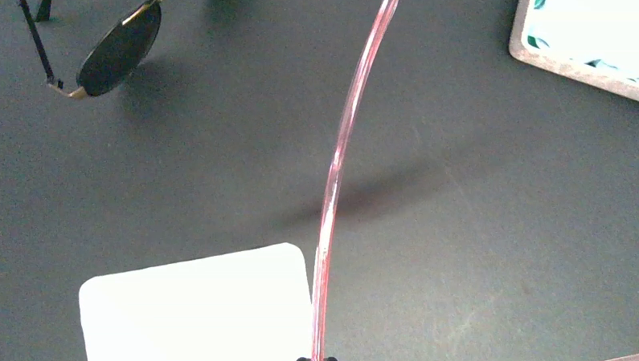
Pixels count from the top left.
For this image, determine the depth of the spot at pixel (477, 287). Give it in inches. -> 9.2
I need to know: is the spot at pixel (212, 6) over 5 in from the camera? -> Yes
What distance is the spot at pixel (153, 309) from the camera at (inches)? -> 8.2
